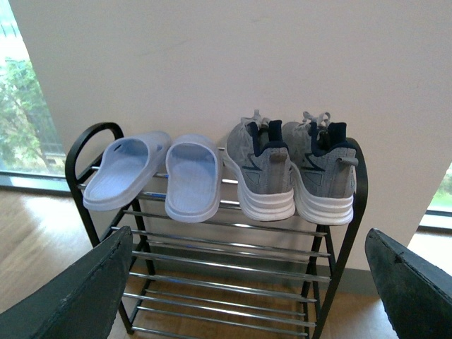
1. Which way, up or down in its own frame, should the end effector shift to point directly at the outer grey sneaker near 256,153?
down
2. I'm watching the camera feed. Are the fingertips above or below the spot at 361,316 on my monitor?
above
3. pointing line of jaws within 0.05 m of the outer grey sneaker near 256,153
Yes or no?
no
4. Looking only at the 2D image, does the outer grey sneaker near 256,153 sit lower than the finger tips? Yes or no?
no
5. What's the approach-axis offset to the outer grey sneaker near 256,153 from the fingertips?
0.263 m
